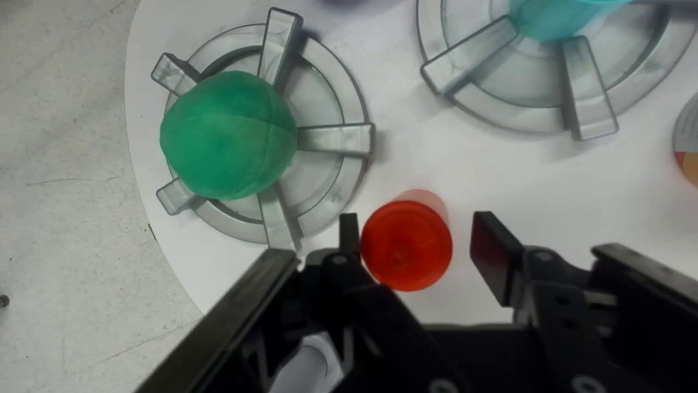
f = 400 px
The real width of the green ball at (229, 131) is roughly 6.1cm.
The picture puts the green ball at (229, 131) at a depth of 17.2cm.
